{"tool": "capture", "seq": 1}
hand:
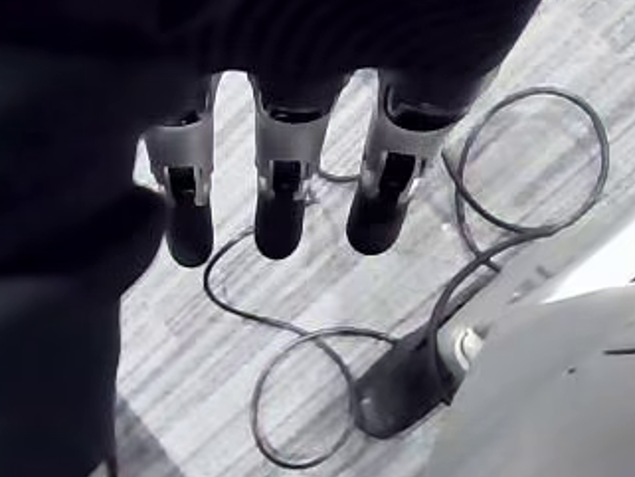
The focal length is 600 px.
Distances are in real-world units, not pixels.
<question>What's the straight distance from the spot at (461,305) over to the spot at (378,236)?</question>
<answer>About 37.2 cm</answer>
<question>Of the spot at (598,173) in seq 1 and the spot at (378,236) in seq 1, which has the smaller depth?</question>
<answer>The spot at (378,236) in seq 1</answer>
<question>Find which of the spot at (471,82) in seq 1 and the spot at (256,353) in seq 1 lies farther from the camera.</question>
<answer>The spot at (256,353) in seq 1</answer>
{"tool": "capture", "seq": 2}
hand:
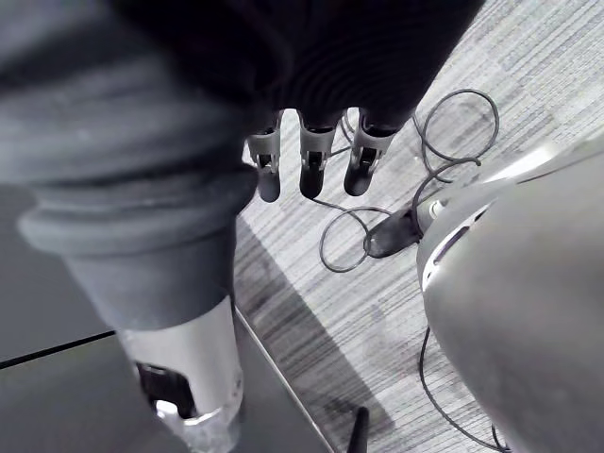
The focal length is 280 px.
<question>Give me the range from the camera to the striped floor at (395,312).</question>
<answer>About 54.6 cm</answer>
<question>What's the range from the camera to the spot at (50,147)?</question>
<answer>About 3.9 cm</answer>
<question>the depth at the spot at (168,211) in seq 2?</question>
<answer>About 4.8 cm</answer>
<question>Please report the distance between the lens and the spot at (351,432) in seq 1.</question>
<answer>About 54.1 cm</answer>
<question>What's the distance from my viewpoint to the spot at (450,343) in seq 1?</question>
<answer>About 50.0 cm</answer>
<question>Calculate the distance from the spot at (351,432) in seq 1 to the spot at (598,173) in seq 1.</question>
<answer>About 30.4 cm</answer>
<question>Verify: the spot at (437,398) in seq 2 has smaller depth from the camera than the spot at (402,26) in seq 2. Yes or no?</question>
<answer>No</answer>
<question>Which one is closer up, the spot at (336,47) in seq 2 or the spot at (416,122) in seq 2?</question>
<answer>The spot at (336,47) in seq 2</answer>
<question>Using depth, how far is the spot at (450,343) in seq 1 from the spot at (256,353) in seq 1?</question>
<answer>About 18.0 cm</answer>
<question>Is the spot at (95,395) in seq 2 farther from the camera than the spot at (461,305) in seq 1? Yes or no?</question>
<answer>No</answer>
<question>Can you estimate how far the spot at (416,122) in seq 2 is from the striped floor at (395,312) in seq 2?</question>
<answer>About 35.6 cm</answer>
